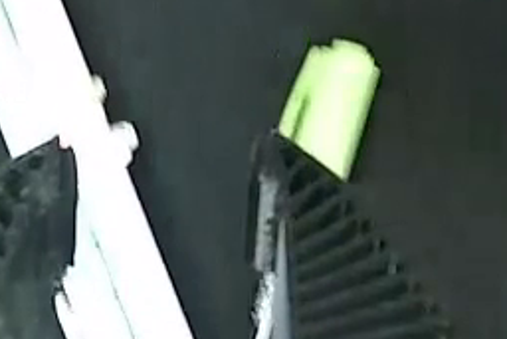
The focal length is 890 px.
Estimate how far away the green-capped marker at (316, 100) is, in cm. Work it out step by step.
True size ≈ 1.8 cm
Edge pixels: (289, 92), (367, 115)
Size in pixels = √((367 - 289)² + (115 - 92)²) = 81 px
Depth = focal length × true size / size in pixels = 890 × 1.8 / 81 = 19.8 cm
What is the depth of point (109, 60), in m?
0.207
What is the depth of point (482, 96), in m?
0.206
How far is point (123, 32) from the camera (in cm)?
20.7
